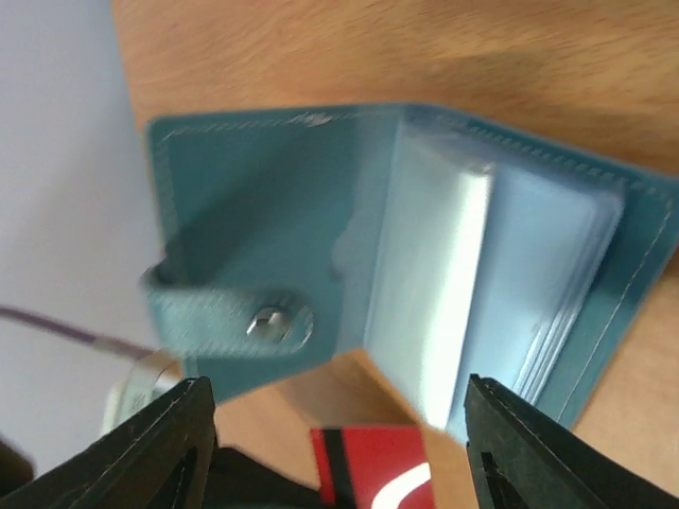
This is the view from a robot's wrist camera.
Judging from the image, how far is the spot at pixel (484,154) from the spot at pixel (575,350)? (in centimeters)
5.7 cm
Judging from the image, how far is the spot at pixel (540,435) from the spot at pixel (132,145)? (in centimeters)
57.1 cm
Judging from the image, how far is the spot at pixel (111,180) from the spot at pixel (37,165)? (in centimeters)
7.8 cm
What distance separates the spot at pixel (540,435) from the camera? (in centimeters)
6.6 cm
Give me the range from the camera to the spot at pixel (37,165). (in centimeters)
47.6 cm
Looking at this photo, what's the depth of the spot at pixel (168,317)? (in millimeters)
112 mm
